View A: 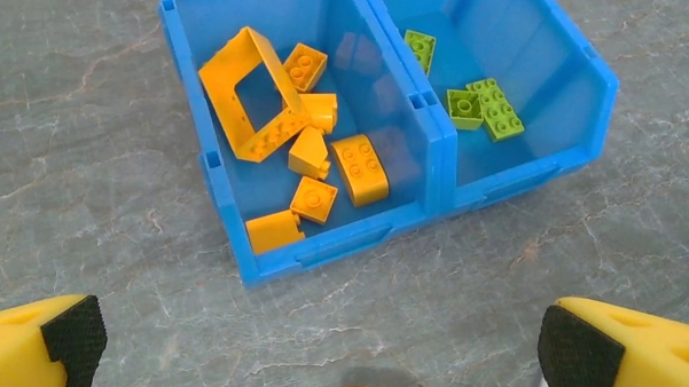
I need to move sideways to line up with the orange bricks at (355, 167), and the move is 0.03 m right.
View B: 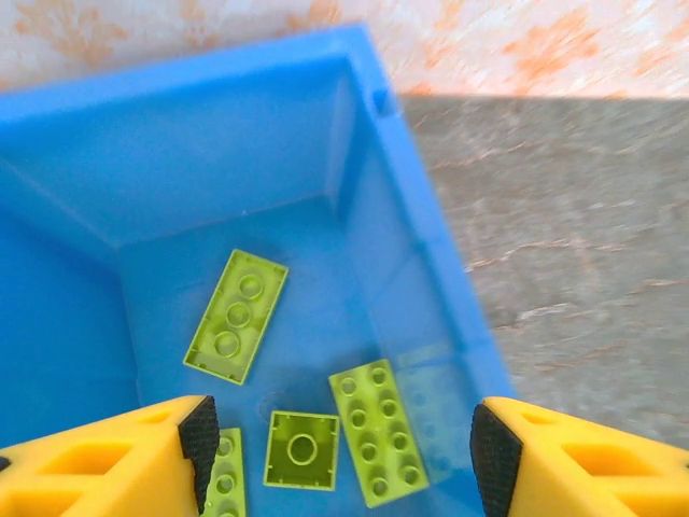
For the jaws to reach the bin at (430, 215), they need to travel 0.03 m right, 0.02 m up and 0.06 m forward.
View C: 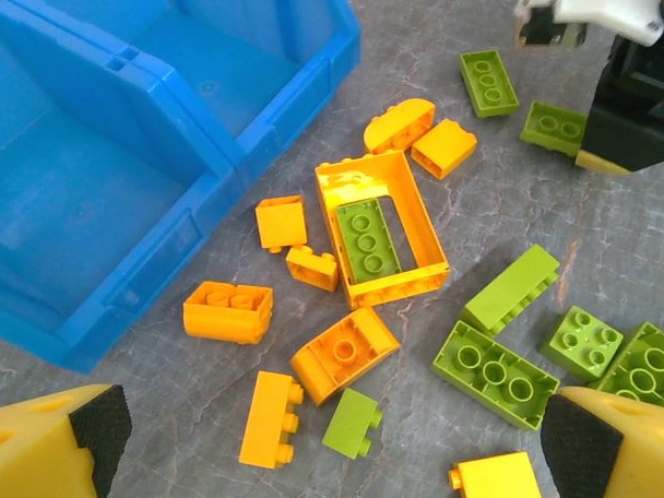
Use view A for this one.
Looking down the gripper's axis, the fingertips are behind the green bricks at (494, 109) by 0.34 m.
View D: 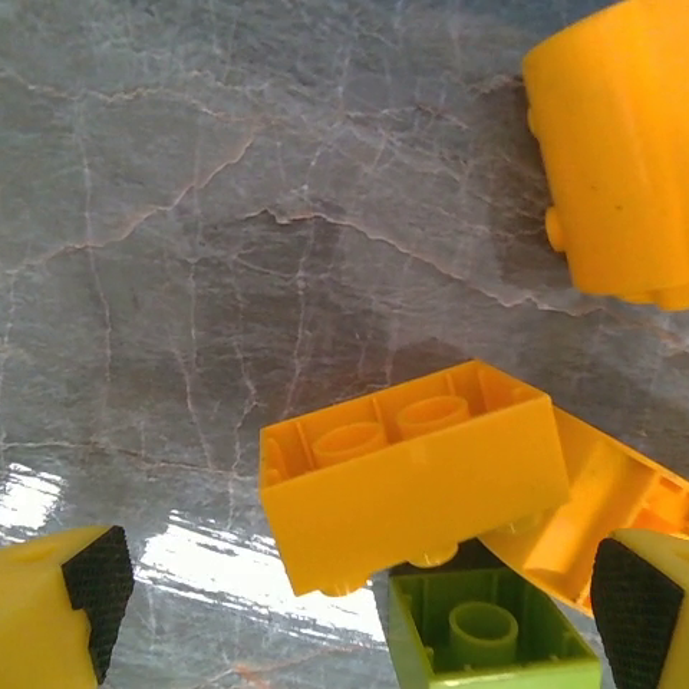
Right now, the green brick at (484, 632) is 0.04 m from the gripper tips.
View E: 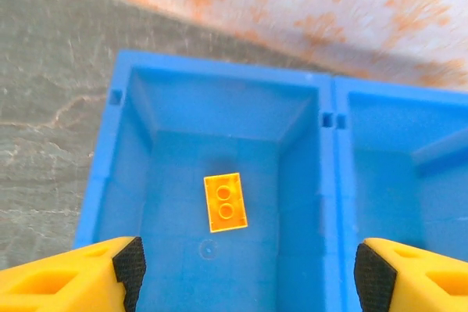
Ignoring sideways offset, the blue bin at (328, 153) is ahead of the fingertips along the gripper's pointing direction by 0.11 m.
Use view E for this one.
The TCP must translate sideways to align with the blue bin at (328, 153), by 0.05 m right.
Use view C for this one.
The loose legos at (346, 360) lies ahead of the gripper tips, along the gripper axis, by 0.13 m.
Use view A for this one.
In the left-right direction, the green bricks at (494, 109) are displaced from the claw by 0.16 m right.
